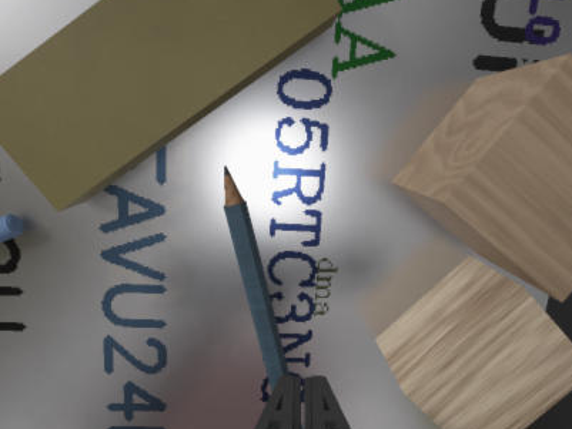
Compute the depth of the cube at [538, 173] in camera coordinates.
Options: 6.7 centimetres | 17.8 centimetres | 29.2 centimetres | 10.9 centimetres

10.9 centimetres

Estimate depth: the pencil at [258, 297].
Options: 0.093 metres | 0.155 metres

0.155 metres

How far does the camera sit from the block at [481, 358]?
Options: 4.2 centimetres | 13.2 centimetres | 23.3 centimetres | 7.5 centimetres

13.2 centimetres

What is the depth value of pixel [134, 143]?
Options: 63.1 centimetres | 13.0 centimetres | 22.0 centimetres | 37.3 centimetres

13.0 centimetres

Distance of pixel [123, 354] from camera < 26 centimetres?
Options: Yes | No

Yes

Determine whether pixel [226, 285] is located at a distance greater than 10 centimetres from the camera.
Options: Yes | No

Yes

